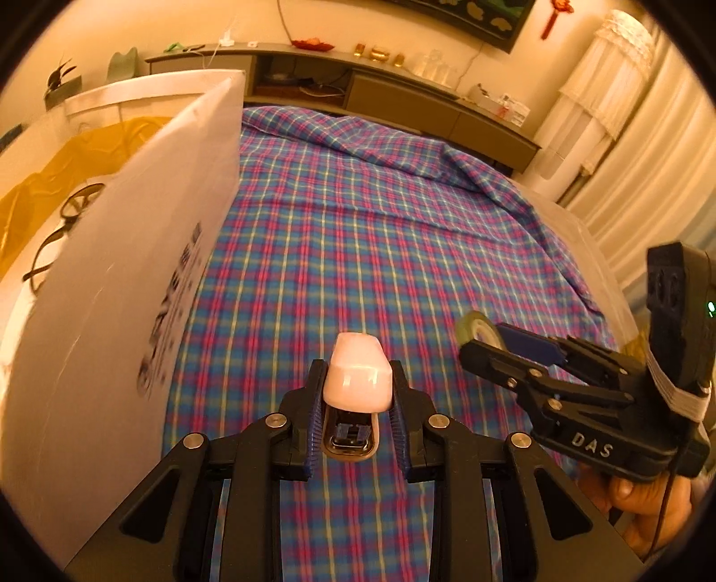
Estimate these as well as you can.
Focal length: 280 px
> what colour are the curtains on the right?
They're cream or off-white.
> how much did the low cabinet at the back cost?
Can't tell from the photo.
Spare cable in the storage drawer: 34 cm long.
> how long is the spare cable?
34 cm
> For this image, determine the depth of pixel (546, 204).
Roughly 471mm
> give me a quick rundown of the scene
A black gripper holds a small pale object above a plaid cloth, with a white box on the left. A second black gripper marked DAS comes in from the right, with a hand beneath it. A long low cabinet with various items on it runs along the back wall.
> The blue-pink plaid cloth at pixel (381, 233) is how far from the camera?
Roughly 251mm
> Need depth of the pink-white stapler at pixel (357, 381) from the camera.
Roughly 93mm
